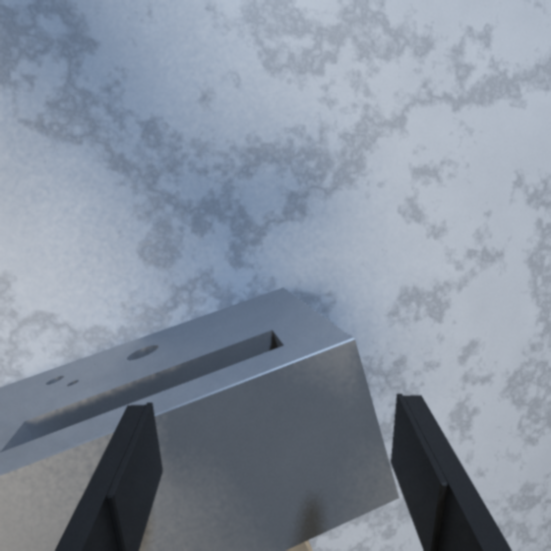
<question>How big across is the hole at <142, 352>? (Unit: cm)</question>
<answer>1.7</answer>
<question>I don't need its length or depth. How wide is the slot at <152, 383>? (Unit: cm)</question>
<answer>2.4</answer>
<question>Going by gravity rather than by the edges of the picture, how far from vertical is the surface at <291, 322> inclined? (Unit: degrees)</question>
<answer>0</answer>
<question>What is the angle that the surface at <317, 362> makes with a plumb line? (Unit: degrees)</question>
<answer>90</answer>
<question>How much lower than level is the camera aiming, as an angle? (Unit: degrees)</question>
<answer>75</answer>
